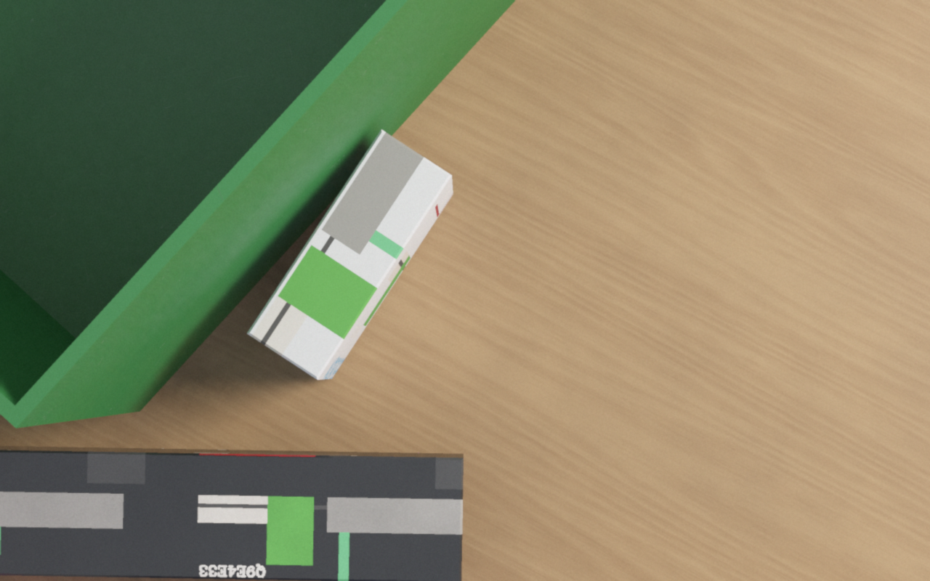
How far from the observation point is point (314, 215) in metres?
0.783

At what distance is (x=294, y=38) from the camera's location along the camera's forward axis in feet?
2.613

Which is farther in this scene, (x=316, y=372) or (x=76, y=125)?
(x=76, y=125)

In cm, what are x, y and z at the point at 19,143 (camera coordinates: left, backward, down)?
(16.9, -79.5, -5.6)

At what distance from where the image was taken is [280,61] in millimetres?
796

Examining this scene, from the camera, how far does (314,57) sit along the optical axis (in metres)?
0.796

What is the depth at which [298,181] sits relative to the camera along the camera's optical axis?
26.51 inches

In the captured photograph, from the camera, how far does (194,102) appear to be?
0.795 m

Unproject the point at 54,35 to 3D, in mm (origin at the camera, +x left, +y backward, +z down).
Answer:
(156, -796, -97)

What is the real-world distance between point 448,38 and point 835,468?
0.737 feet

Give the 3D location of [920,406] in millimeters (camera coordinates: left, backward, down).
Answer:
(-172, -794, 44)

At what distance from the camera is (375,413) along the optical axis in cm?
79.4

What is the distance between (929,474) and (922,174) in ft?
0.373

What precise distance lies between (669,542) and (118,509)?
8.12 inches

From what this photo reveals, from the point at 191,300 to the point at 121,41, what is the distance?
16.1 cm

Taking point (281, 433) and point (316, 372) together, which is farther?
point (281, 433)

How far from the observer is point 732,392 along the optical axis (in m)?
0.794

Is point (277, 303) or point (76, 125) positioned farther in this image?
point (76, 125)

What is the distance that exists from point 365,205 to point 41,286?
0.149 meters

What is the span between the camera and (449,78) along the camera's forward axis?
2.621ft

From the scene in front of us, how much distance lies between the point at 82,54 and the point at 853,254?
0.302 m
